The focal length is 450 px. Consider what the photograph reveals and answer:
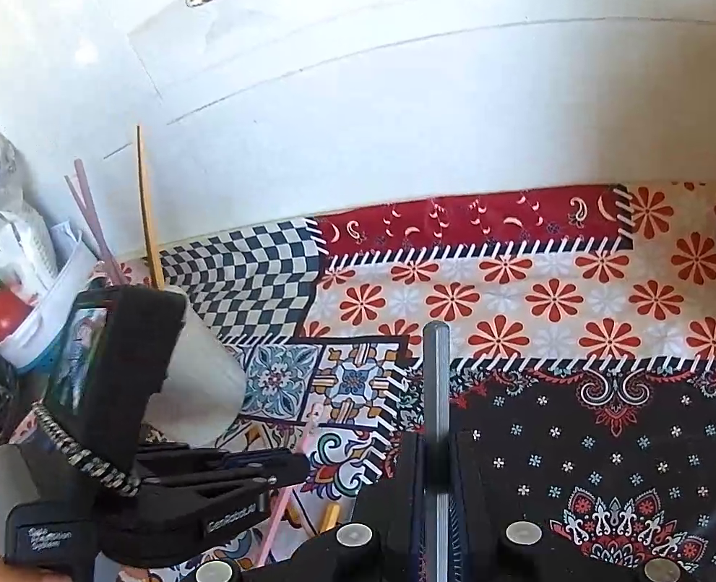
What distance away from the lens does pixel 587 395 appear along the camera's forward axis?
0.227 m

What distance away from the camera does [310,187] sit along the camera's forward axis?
37.0 cm

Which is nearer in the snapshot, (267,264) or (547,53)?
(547,53)

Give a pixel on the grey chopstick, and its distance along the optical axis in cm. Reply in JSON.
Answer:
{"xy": [436, 511], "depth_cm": 10.3}

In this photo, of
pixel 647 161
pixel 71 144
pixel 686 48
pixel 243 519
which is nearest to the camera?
pixel 243 519

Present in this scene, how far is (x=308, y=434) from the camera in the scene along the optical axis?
28.4 centimetres

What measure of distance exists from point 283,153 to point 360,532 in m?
0.326

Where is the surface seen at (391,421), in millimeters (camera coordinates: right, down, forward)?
(20, 80, 268)

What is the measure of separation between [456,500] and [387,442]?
7.14 inches

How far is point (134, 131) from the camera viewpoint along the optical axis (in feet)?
1.226

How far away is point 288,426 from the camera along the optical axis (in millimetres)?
298

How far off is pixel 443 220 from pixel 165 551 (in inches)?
11.27

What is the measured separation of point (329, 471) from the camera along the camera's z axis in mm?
259

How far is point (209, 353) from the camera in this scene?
0.982ft

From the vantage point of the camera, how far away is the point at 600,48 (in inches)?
8.39

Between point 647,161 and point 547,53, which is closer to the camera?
point 547,53

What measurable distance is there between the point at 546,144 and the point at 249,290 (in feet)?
0.962

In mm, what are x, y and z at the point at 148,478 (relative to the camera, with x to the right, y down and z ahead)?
(-82, 67, 146)
